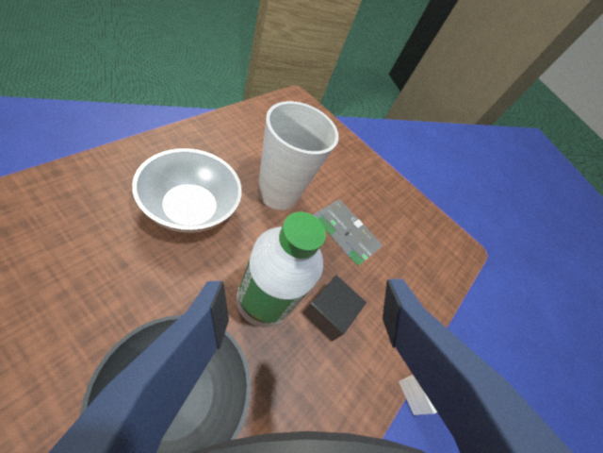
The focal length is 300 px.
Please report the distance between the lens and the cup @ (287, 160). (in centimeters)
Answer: 29.7 centimeters.
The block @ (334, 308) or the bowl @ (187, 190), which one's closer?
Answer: The block.
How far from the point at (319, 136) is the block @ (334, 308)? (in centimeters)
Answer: 18.7 centimeters.
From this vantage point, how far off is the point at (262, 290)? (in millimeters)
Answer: 229 millimeters.
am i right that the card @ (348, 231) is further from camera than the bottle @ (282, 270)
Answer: Yes.
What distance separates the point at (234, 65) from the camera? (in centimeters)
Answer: 204.8 centimeters.
